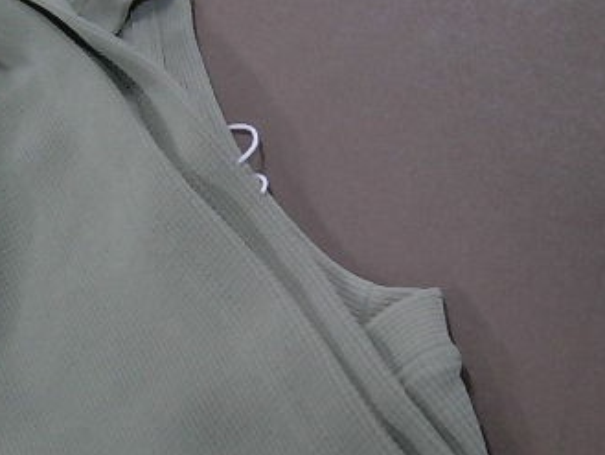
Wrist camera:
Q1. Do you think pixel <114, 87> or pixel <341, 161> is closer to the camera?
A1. pixel <341, 161>

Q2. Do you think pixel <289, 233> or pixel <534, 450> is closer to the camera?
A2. pixel <534, 450>

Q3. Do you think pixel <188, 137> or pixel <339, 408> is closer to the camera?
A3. pixel <339, 408>

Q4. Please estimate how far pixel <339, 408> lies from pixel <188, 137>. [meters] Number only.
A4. 0.114

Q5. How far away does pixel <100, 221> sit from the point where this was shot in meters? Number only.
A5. 0.303

